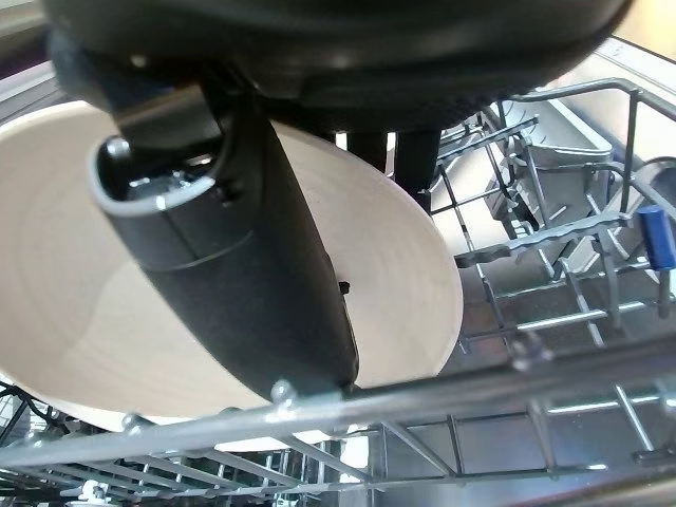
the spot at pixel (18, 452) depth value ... 100 mm
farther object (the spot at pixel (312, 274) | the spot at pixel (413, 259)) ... the spot at pixel (413, 259)
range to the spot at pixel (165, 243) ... 51 mm
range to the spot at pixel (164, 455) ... 145 mm
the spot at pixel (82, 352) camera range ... 145 mm
